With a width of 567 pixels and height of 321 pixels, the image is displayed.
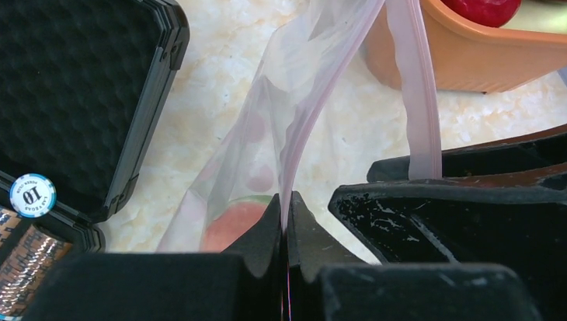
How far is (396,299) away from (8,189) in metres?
0.384

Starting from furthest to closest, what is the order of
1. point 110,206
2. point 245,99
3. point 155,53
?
point 245,99, point 110,206, point 155,53

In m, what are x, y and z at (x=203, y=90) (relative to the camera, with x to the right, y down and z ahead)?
(-0.099, -0.087, 0.418)

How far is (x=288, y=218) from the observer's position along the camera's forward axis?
0.112m

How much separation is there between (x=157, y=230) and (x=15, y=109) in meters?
0.177

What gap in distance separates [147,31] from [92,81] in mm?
75

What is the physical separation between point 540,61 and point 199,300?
1.471ft

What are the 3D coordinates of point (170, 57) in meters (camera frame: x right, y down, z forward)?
(-0.087, -0.080, 0.258)

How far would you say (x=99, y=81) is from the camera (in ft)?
0.930

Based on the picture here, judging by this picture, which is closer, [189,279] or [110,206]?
[189,279]

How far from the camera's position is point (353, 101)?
44.6cm

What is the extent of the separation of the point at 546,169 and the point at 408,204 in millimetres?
37

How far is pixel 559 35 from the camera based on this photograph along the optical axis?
0.992 feet

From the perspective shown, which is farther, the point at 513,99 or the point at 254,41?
the point at 513,99

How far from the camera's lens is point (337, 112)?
439 millimetres

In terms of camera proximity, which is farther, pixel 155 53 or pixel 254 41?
pixel 254 41

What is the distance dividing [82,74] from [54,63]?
1.04 inches

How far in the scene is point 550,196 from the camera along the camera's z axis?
7.5 centimetres

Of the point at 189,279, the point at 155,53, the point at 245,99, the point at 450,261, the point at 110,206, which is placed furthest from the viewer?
the point at 245,99

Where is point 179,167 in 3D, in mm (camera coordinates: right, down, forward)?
(-121, 8, 393)

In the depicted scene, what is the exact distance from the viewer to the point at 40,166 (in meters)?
0.320

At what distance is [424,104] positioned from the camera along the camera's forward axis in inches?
5.19

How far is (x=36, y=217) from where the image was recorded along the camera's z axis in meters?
0.308
